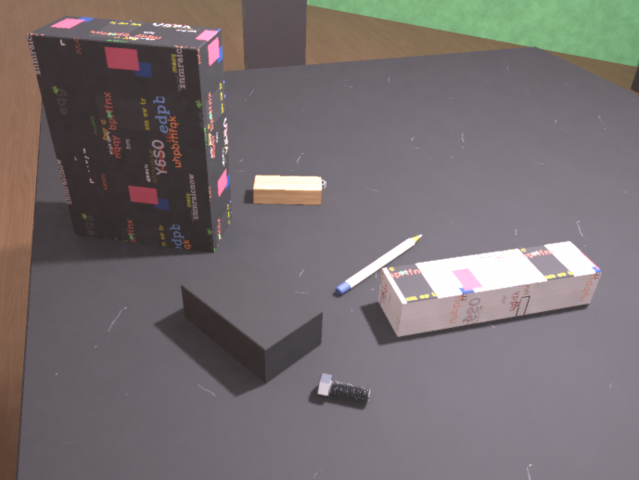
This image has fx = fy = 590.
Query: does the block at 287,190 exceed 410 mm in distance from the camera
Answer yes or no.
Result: Yes
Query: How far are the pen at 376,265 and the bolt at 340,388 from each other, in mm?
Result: Roughly 161 mm
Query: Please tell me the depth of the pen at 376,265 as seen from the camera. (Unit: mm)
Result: Roughly 567 mm
